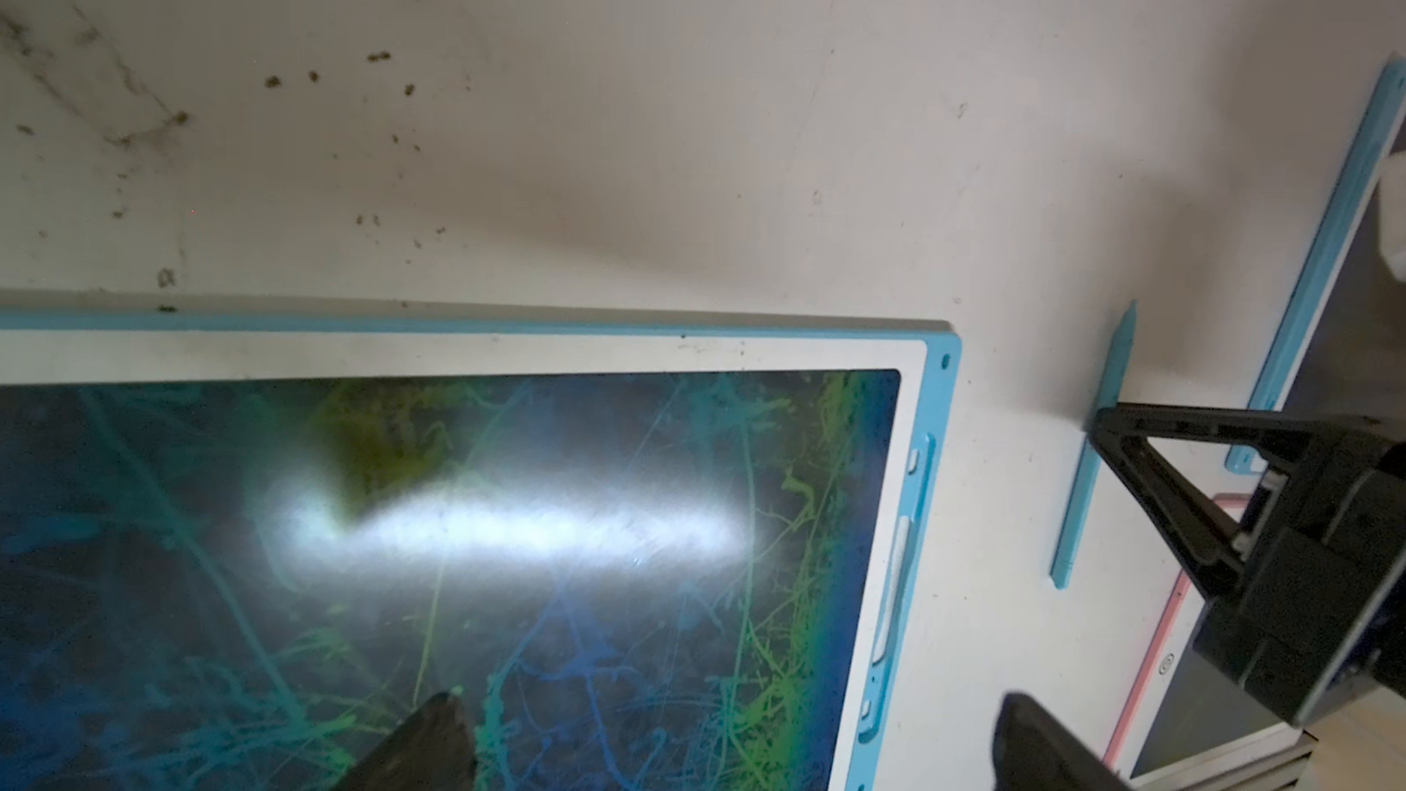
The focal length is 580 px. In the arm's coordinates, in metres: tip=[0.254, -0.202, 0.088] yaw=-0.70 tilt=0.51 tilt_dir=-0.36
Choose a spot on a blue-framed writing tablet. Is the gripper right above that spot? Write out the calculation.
Blue-framed writing tablet: pixel (535, 511)
Going straight down, the gripper lands at: (607, 522)
Gap right in the picture ≈ -0.018 m
Gap up in the picture ≈ 0.007 m
Picture right, in the arm's axes = (cos(yaw), sin(yaw)) = (cos(-0.70), sin(-0.70)) = (0.765, -0.644)
Picture up, in the arm's axes = (-sin(yaw), cos(yaw)) = (0.644, 0.765)
Move = gap right * picture right + gap up * picture up = -0.018 * (0.765, -0.644) + 0.007 * (0.644, 0.765) = (-0.009, 0.017) m
Target = tip + move = (0.254, -0.202) + (-0.009, 0.017) = (0.245, -0.185) m
Distance to move = sqrt((-0.009)^2 + 0.017^2) = 0.019 m
Lined up (within 0.02 m)? 0.019 < 0.02, so yes
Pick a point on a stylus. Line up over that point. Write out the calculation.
Stylus: pixel (1092, 457)
Going straight down, the gripper lands at: (607, 522)
Gap right in the picture ≈ 0.205 m
Gap up in the picture ≈ -0.020 m (measured in the arm's xy plane; from this camera angle, the point appears above the landing spot)
Picture right, in the arm's axes = (cos(yaw), sin(yaw)) = (cos(-0.70), sin(-0.70)) = (0.765, -0.644)
Picture up, in the arm's axes = (-sin(yaw), cos(yaw)) = (0.644, 0.765)
Move = gap right * picture right + gap up * picture up = 0.205 * (0.765, -0.644) + (-0.020) * (0.644, 0.765) = (0.144, -0.147) m
Target = tip + move = (0.254, -0.202) + (0.144, -0.147) = (0.398, -0.349) m
Distance to move = sqrt(0.144^2 + (-0.147)^2) = 0.206 m
Lined up already (within 0.02 m)? 0.206 >= 0.02, so no
